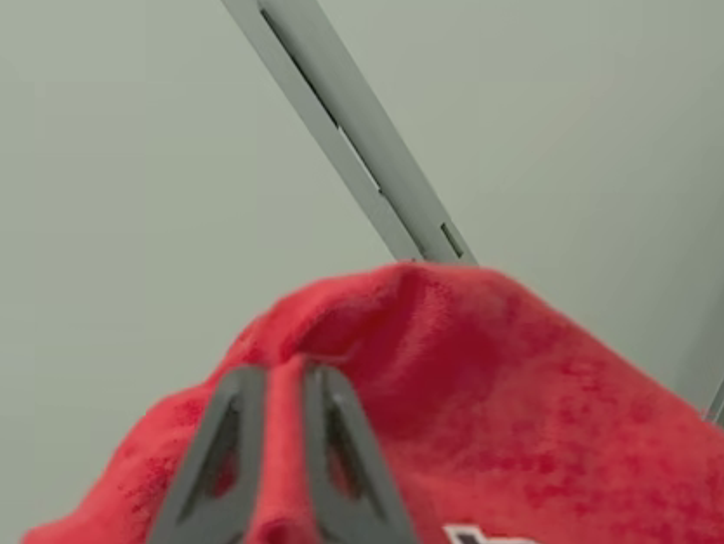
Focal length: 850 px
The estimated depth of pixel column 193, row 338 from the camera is 0.591 meters.
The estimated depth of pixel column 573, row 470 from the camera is 0.135 meters.
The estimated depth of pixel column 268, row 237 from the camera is 0.652 meters.
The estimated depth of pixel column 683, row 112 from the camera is 1.077 meters.
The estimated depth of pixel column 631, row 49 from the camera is 1.023 meters.
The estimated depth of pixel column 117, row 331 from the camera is 0.548 meters.
